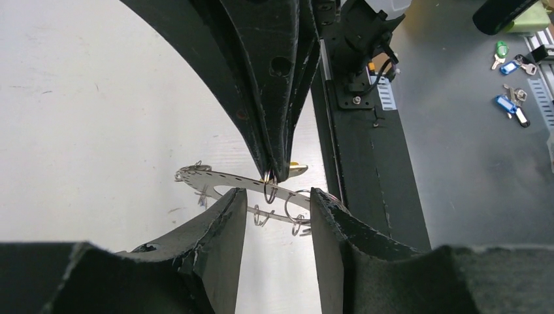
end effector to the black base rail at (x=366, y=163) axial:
9 inches
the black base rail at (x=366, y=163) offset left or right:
Right 6 inches
